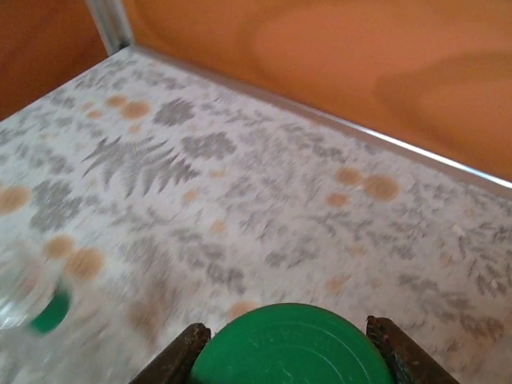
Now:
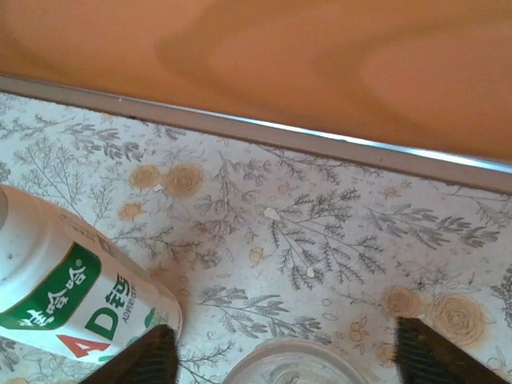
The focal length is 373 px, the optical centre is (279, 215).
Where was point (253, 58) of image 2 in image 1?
[463, 105]
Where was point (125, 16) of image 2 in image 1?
[366, 52]
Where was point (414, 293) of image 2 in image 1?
out of view
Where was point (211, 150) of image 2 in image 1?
[404, 169]
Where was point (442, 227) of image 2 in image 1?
out of view
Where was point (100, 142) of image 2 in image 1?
[309, 142]
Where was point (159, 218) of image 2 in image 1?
[361, 211]
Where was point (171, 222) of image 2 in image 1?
[370, 215]
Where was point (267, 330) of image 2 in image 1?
[456, 319]
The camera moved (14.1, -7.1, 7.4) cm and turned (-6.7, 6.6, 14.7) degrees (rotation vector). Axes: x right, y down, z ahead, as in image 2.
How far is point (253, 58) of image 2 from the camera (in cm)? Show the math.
In image 1: (463, 105)
Lens distortion: small
Without the rotation = (463, 105) rotated by (6.7, -6.6, -14.7) degrees = (381, 24)
Shift in x = 381 - 253 = 128 px
Pixels from centre = 381 - 279 = 102 px
Depth = (focal length * move right - pixels from centre * move ahead) / shift = (373 * 14.1 - 102 * 7.4) / 128 = (5259.3 - 754.8) / 128 = 4504.5 / 128 = 35.2 cm
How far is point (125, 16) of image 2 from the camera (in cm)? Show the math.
In image 1: (366, 52)
Lens distortion: small
Without the rotation = (366, 52) rotated by (6.7, -6.6, -14.7) degrees = (274, -12)
Shift in x = 274 - 125 = 149 px
Pixels from centre = 274 - 279 = -5 px
Depth = (focal length * move right - pixels from centre * move ahead) / shift = (373 * 14.1 - (-5) * 7.4) / 149 = (5259.3 - (-37)) / 149 = 5296.3 / 149 = 35.5 cm
